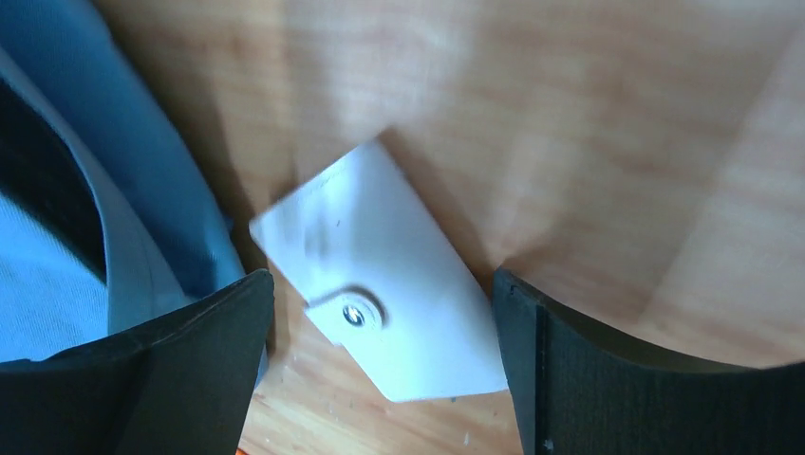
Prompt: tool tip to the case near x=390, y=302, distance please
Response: 0.015 m

